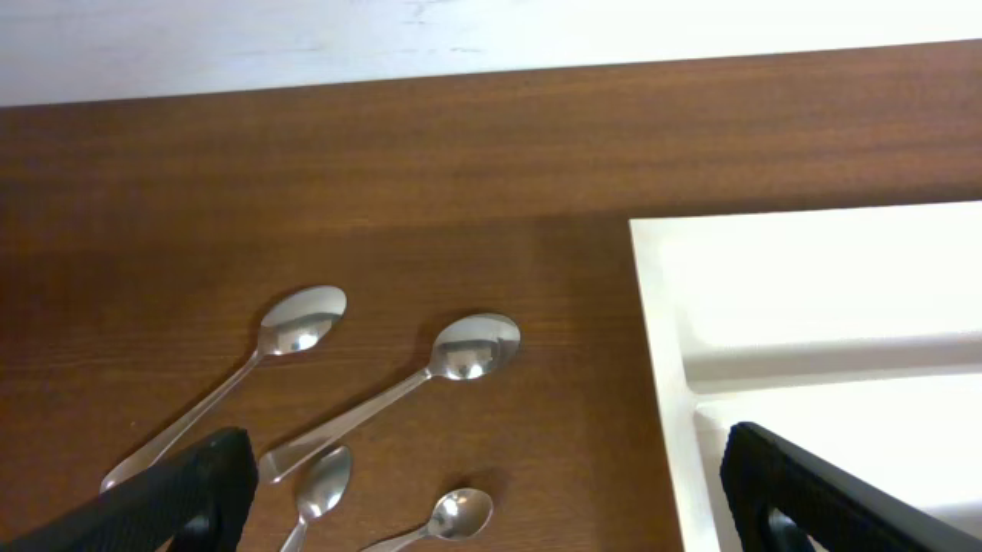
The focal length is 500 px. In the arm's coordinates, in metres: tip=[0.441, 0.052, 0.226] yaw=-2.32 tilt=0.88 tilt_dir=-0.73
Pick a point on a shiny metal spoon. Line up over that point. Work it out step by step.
Shiny metal spoon: at (326, 483)
Where the gripper would land: (499, 486)
Offset right in the picture: about -0.108 m
Offset up in the picture: about 0.000 m
Picture right, in the arm's axes = (cos(yaw), sin(yaw)) = (cos(-2.32), sin(-2.32)) = (-0.681, -0.732)
Picture up, in the arm's axes = (-sin(yaw), cos(yaw)) = (0.732, -0.681)
Move = offset right * picture right + offset up * picture up = -0.108 * (-0.681, -0.732) + 0.000 * (0.732, -0.681) = (0.074, 0.079) m
Goal = tip + move = (0.441, 0.052) + (0.074, 0.079) = (0.515, 0.131) m
Distance to move = sqrt(0.074^2 + 0.079^2) = 0.108 m
Lined up before moving (within 0.02 m)? 0.108 >= 0.02, so no
